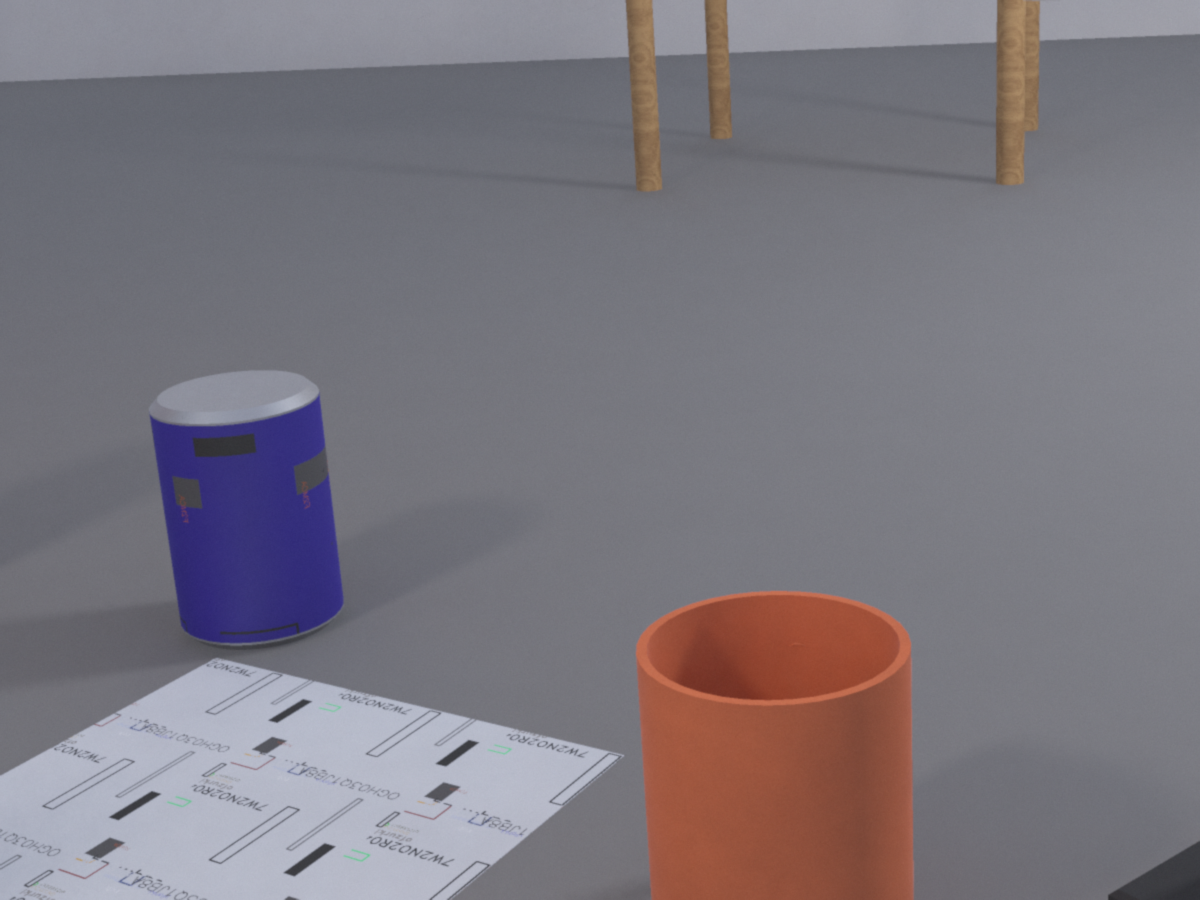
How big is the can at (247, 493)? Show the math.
Physical size ≈ 12.4 cm
Opposite edges: (229, 373), (270, 646)
Size in the image = √((270 - 229)² + (646 - 373)²) = 276 px
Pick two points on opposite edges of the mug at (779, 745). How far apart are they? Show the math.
Physical size ≈ 7.5 cm
Opposite edges: (642, 747), (911, 744)
Size in the image = √((911 - 642)² + (747 - 744)²) = 269 px
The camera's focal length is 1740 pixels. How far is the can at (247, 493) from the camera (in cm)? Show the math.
Distance from the camera = focal length · physical size / size in the image = 1740 · 12.4 / 276 = 78.2 cm
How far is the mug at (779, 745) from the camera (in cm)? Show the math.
Distance from the camera = focal length · physical size / size in the image = 1740 · 7.5 / 269 = 48.5 cm
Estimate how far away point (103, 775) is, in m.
0.662
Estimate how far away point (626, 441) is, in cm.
102.3
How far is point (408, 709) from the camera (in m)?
0.700
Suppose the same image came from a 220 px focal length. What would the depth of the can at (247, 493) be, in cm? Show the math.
Distance from the camera = focal length · physical size / size in the image = 220 · 12.4 / 276 = 9.9 cm
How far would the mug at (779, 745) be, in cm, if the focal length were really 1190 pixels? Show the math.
Distance from the camera = focal length · physical size / size in the image = 1190 · 7.5 / 269 = 33.2 cm
